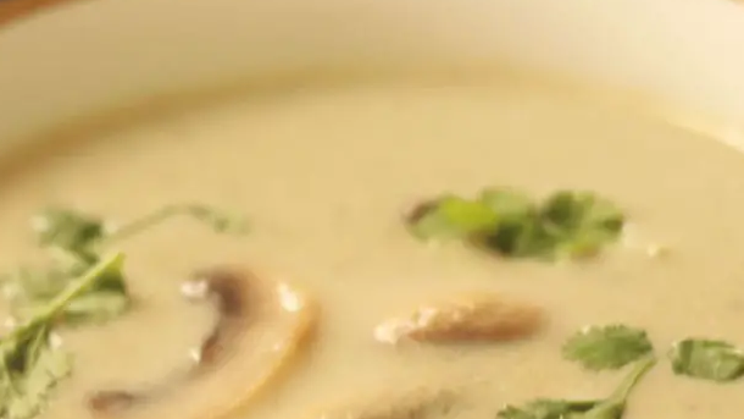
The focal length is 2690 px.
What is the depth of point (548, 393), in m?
0.31
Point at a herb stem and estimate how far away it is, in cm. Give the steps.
Pixel: (166, 215)
Opposite edges: (100, 240), (236, 220)
Apparent size = √((236 - 100)² + (240 - 220)²) = 137 px
Actual size ≈ 1.8 cm
Depth = focal length × actual size / apparent size = 2690 × 1.8 / 137 = 35.3 cm
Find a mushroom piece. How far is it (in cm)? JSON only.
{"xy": [220, 357], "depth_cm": 32.4}
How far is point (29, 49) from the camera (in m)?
0.37
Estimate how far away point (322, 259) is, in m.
0.34
